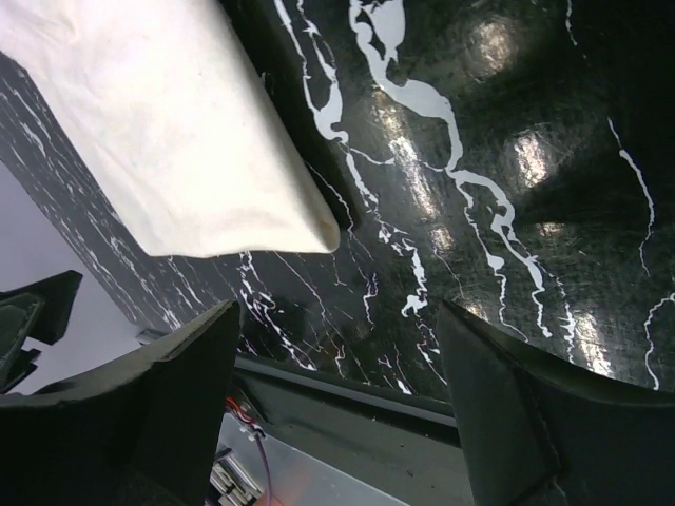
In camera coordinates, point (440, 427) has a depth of 28.2 centimetres.
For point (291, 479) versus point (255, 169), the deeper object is point (291, 479).
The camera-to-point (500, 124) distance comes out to 13.5 centimetres.
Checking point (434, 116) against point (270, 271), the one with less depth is point (434, 116).
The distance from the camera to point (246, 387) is 50.1 centimetres.
